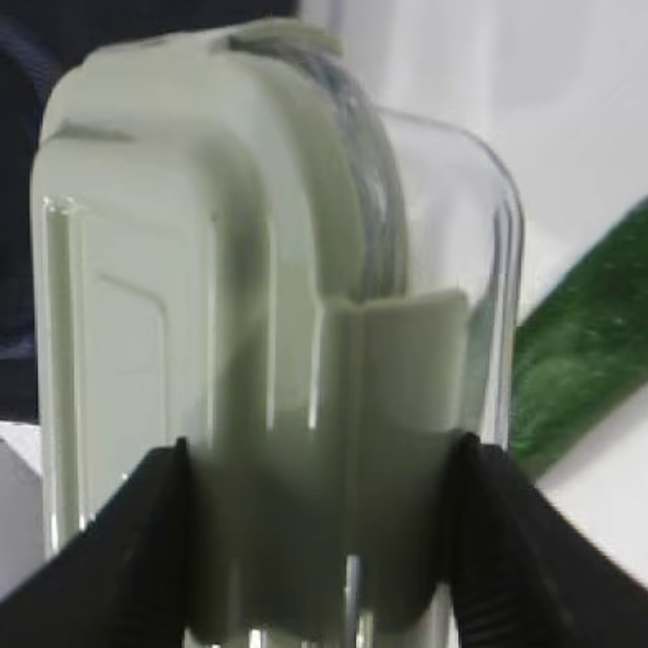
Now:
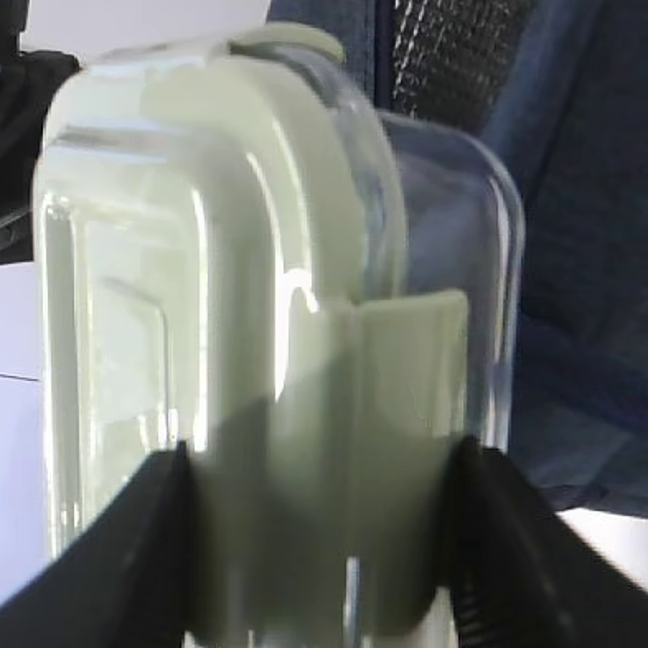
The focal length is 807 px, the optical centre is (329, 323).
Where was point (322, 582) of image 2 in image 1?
moved
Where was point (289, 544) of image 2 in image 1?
moved
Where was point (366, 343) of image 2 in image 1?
moved
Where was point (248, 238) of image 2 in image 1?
moved
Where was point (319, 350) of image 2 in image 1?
moved
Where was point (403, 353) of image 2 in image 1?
moved
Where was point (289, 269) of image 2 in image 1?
moved
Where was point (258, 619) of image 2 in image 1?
moved
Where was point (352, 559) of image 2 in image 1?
moved
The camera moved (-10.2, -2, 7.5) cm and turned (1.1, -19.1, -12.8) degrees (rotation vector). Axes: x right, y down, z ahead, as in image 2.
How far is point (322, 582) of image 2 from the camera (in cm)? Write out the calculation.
Same point in image 1: it moved, so can't triangulate
Depth by eye ~ 10.1 cm
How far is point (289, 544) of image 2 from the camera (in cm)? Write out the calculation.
Same point in image 1: it moved, so can't triangulate
Depth by eye ~ 10.2 cm
